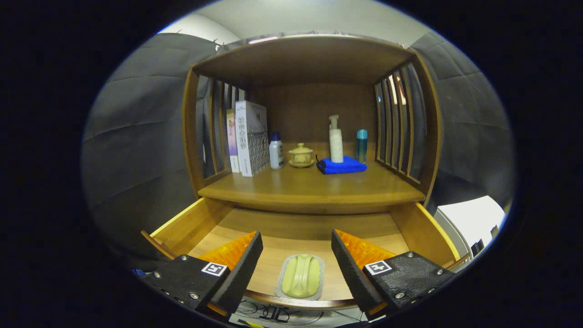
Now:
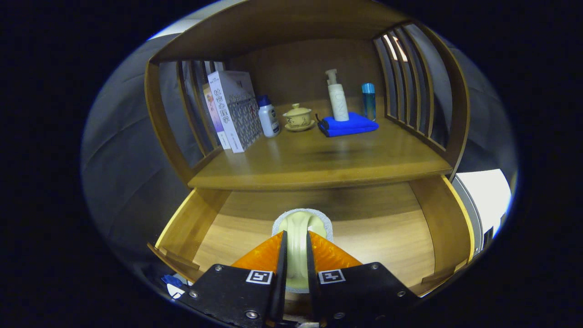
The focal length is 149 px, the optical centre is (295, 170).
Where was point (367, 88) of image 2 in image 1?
[361, 134]
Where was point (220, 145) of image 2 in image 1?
[230, 167]
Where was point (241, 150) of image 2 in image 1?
[250, 175]
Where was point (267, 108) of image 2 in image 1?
[276, 143]
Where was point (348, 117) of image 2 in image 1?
[343, 159]
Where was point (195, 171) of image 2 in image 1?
[206, 183]
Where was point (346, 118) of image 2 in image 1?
[341, 160]
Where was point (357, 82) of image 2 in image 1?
[354, 128]
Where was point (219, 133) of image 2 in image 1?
[232, 156]
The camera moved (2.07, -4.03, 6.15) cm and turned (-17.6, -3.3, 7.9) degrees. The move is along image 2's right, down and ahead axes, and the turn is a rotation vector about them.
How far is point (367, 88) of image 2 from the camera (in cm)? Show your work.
Match in image 1: (361, 134)
Lens distortion: too large to triangulate
Depth ≈ 30.3 cm
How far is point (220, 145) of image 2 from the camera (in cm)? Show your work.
Match in image 1: (230, 167)
Lens distortion: too large to triangulate
Depth ≈ 39.7 cm
